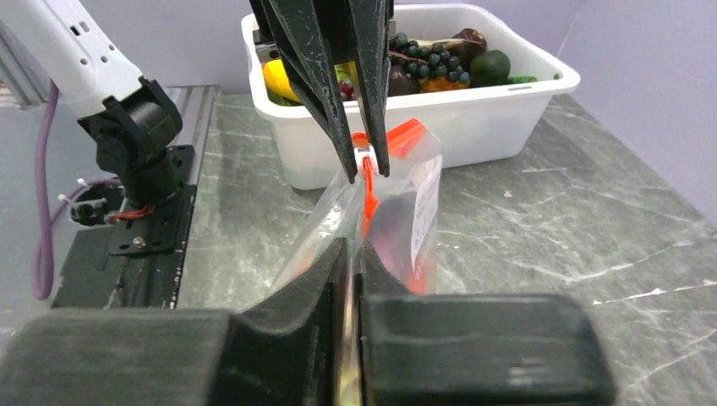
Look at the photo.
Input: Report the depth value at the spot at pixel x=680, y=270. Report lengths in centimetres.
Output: 45.1 cm
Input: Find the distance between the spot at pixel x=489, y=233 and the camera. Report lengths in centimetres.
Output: 47.6 cm
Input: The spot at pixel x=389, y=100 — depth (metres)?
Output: 0.413 m
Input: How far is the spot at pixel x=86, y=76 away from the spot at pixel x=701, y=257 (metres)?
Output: 0.731 m
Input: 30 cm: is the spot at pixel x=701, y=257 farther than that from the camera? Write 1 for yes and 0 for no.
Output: 1
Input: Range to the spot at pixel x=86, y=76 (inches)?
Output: 13.5 in
